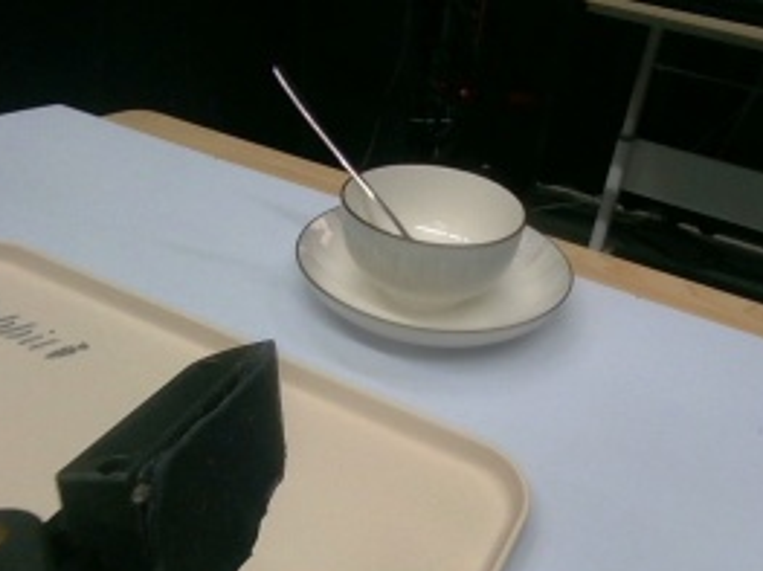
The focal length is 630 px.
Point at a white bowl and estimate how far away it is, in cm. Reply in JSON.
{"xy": [459, 213], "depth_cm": 42.5}
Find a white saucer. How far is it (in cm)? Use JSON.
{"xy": [468, 326], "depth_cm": 38.6}
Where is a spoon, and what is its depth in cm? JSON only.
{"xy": [378, 204], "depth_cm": 40.6}
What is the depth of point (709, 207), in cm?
169.7
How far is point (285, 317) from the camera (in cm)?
38.8
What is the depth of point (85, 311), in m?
0.359
